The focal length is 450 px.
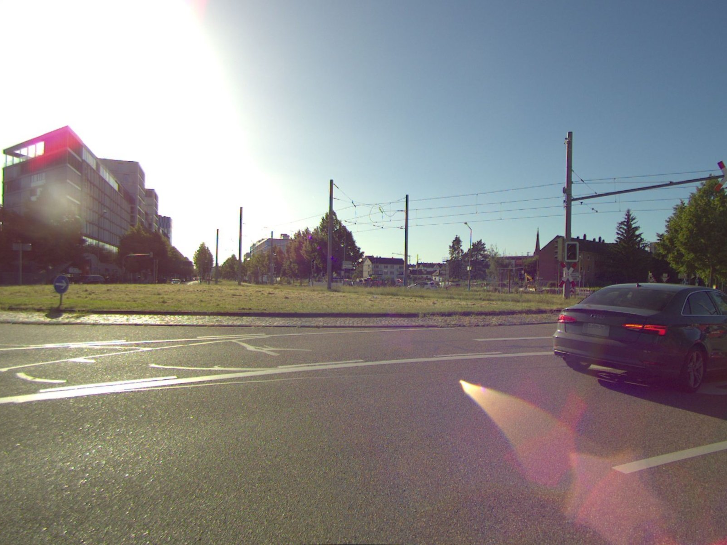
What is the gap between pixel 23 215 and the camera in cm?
5487

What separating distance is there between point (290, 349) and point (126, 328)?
4.50 m

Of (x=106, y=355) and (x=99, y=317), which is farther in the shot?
(x=99, y=317)

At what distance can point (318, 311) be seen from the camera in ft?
45.2

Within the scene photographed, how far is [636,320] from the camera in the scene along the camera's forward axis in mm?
5595

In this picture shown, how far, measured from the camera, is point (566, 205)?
912 inches

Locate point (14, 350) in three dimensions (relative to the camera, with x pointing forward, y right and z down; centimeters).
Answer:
(725, -575, 123)

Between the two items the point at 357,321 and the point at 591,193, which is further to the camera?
the point at 591,193

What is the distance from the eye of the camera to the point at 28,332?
29.6 ft

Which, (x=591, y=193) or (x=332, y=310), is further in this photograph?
(x=591, y=193)

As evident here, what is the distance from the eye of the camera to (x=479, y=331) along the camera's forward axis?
36.3 feet

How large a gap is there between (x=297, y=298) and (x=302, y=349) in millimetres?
10432

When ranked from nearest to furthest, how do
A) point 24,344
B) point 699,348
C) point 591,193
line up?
point 699,348, point 24,344, point 591,193

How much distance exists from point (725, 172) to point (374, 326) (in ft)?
60.5

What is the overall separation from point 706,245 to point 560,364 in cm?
4677

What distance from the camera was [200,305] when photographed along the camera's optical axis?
44.9ft

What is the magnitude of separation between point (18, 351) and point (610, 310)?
892 cm

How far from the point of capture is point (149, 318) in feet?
37.6

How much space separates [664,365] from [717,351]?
1.56 m

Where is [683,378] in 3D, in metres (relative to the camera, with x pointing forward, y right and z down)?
(6.73, 4.75, 1.51)

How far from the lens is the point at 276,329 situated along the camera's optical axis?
10.3m

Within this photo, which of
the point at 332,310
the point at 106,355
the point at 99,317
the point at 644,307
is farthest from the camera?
the point at 332,310

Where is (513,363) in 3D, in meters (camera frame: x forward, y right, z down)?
(7.33, 2.44, 1.43)
